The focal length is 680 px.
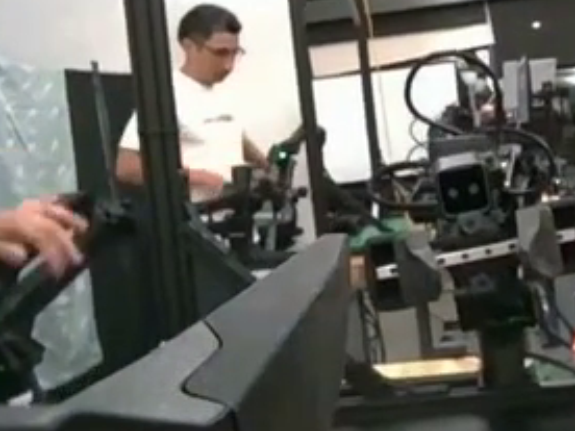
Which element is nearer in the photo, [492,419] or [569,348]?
[492,419]

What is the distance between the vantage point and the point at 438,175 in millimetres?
571

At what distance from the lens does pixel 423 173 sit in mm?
608

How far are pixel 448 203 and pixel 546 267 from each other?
0.10m

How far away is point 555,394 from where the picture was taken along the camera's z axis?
708 millimetres

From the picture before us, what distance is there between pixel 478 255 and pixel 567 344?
1.000 feet

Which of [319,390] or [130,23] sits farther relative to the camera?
[130,23]

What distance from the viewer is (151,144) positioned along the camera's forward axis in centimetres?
84.9

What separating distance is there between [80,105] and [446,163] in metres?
3.89

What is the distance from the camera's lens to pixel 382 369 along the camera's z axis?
0.95 metres

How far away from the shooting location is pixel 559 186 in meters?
0.56

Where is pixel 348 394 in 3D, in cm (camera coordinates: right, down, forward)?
(7.7, 21.4, 83.7)

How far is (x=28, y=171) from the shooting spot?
12.819 feet

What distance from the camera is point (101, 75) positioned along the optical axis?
4.22 meters

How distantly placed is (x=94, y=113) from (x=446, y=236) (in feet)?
12.80

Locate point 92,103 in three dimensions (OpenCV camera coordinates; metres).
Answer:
(-1.096, -0.661, 4.213)

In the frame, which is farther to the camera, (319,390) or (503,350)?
(503,350)
